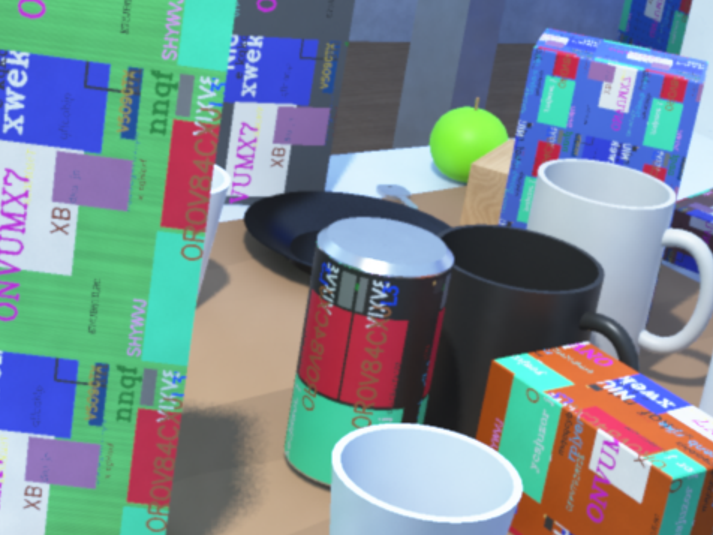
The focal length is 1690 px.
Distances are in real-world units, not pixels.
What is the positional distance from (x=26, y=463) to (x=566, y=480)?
24.8 centimetres

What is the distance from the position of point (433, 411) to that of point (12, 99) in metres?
0.336

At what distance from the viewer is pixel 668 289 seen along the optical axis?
3.758 ft

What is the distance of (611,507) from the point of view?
2.484 ft

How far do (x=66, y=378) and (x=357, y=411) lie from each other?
17.4 cm

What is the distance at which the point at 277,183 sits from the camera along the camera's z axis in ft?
3.839

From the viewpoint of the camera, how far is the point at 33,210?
0.649 meters

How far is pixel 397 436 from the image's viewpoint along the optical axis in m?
0.691

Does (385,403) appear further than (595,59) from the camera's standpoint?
No

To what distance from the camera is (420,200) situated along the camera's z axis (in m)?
1.235

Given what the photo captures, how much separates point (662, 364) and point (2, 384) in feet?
1.576

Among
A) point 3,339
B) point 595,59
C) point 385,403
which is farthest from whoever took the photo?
point 595,59

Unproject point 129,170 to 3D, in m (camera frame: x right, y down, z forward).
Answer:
(-0.087, -0.037, 0.645)

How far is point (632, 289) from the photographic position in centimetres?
96.1

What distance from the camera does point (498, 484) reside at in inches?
26.66

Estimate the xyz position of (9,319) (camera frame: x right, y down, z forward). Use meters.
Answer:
(-0.137, 0.021, 0.666)
